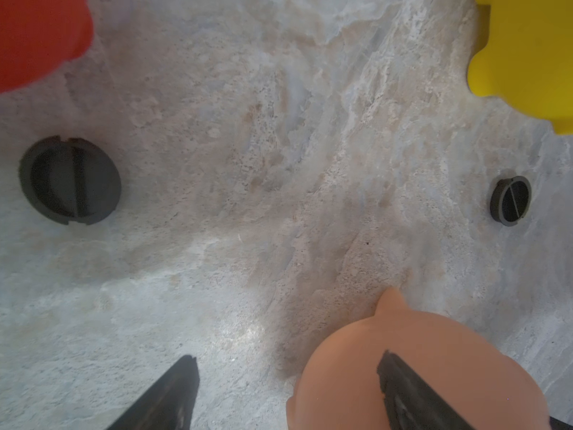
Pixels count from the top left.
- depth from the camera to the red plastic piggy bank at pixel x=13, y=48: 2.6 inches
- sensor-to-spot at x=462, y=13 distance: 6.0 inches
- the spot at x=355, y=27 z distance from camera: 5.3 inches
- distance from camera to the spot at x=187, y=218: 4.8 inches
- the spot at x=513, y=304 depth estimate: 8.5 inches
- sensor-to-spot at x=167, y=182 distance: 4.6 inches
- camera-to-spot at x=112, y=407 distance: 4.9 inches
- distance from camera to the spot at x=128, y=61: 4.2 inches
